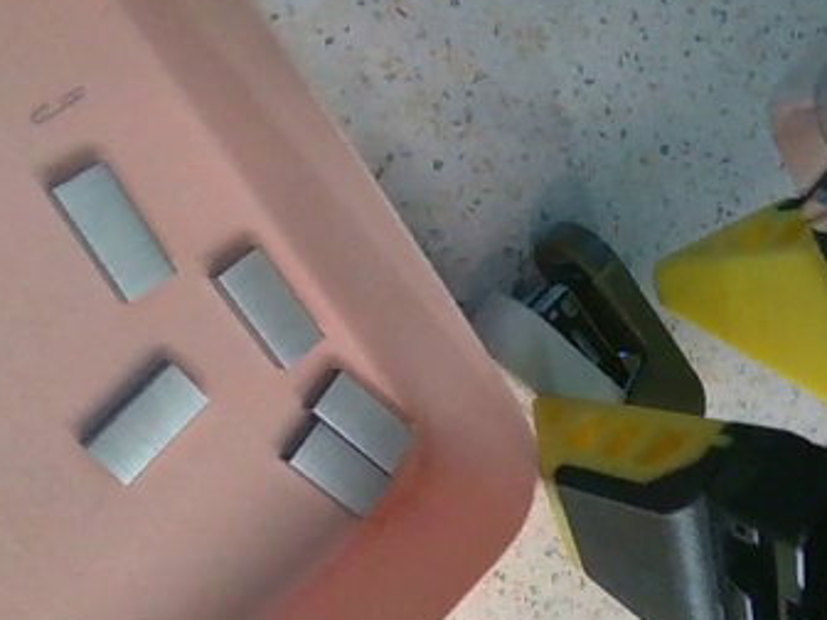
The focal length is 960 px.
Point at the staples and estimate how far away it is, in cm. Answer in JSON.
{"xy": [119, 234], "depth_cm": 20.0}
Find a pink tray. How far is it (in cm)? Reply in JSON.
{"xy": [417, 567], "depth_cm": 22.0}
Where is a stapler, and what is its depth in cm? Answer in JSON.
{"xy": [574, 321], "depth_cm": 24.1}
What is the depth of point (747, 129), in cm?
28.9
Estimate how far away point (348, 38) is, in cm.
22.2
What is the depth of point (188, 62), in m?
0.203
